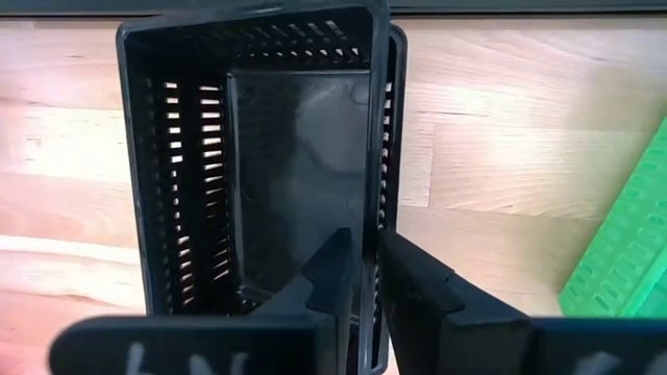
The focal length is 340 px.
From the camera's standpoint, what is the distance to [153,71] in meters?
0.144

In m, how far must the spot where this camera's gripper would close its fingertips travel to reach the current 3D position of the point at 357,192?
0.070

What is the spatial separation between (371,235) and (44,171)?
0.782ft

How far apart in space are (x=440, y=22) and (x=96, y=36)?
0.633 ft

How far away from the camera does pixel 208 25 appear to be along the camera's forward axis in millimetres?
122

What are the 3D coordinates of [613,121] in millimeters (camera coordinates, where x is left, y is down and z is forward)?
(-136, -32, 163)

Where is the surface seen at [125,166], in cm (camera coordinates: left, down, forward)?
(13.0, -1.4, 21.3)

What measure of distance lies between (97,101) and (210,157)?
0.093 m

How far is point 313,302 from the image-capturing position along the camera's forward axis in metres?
0.061

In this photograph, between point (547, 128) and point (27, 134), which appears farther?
point (27, 134)

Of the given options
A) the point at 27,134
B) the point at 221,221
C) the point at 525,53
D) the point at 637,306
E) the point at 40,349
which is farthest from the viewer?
the point at 40,349

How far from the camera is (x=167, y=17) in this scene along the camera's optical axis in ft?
0.408

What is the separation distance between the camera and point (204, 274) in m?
0.181

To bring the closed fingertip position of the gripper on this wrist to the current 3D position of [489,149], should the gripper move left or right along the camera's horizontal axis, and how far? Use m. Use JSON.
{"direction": "right", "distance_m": 0.071}

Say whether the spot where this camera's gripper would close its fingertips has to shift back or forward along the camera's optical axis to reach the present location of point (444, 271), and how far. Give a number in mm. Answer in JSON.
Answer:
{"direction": "back", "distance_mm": 35}

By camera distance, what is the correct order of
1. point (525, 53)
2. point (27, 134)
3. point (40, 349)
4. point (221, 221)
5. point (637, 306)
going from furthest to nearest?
point (40, 349) → point (27, 134) → point (221, 221) → point (525, 53) → point (637, 306)

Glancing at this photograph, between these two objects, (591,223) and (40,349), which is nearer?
(591,223)

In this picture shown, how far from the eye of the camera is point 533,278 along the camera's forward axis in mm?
187

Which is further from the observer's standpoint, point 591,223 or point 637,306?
point 591,223

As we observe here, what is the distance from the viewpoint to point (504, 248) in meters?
0.186

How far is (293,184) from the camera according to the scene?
0.611 feet

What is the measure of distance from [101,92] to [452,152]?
0.209 metres

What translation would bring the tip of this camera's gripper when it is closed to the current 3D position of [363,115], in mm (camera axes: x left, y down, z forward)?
(-5, -55, 60)

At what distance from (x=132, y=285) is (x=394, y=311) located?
218 mm

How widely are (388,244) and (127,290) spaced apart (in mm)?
223

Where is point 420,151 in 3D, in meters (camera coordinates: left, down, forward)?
(-0.047, -0.019, 0.182)

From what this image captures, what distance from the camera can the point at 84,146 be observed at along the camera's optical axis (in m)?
0.215
